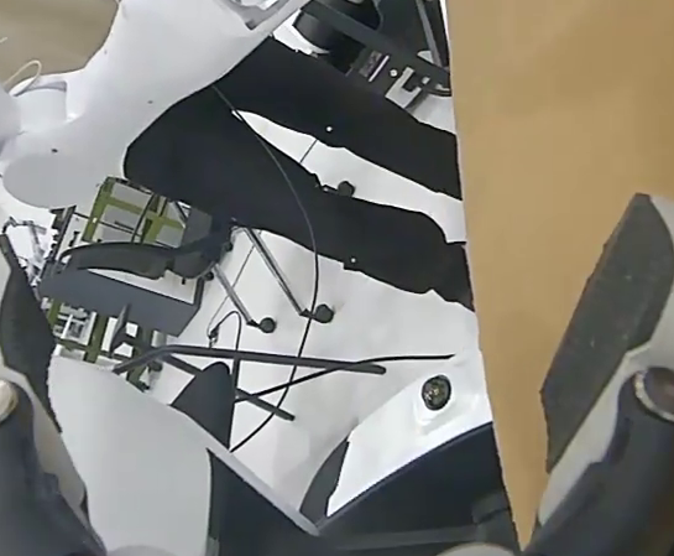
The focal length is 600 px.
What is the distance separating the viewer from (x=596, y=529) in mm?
74

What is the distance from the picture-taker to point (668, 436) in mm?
71

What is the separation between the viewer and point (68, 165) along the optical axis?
2.004 feet

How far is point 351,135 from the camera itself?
43.05 inches

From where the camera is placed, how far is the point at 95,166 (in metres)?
0.622

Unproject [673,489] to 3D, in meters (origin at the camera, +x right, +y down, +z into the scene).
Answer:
(0.036, 0.023, 0.069)

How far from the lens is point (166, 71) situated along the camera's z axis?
53.4cm

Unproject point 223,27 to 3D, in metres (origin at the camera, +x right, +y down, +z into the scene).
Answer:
(-0.102, -0.209, 0.492)

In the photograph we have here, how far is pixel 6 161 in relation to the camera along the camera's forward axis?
59.6 cm

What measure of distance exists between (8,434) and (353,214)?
97.6 cm

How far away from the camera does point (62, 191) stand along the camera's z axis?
633 millimetres

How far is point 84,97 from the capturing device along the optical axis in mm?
568

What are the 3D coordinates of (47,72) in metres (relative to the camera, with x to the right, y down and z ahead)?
(-0.429, -0.289, 0.836)
